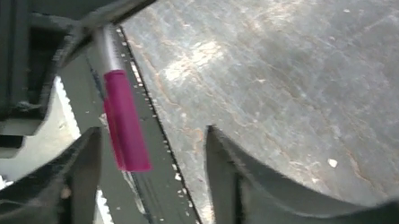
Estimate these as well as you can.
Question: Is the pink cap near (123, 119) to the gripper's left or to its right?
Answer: Left.

